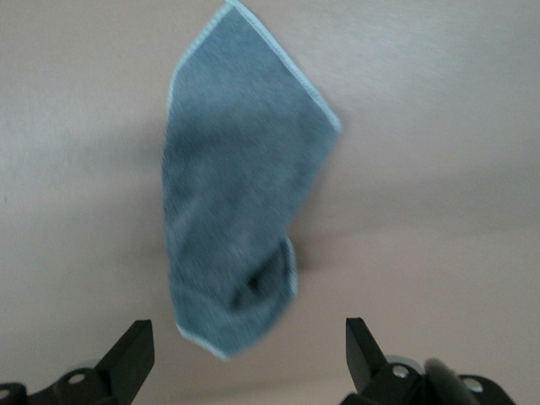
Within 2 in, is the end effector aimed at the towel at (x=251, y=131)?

nope

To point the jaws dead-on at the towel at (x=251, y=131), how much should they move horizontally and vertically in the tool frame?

left: 0.1 in, then up: 4.0 in

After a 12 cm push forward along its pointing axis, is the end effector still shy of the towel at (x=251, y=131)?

nope

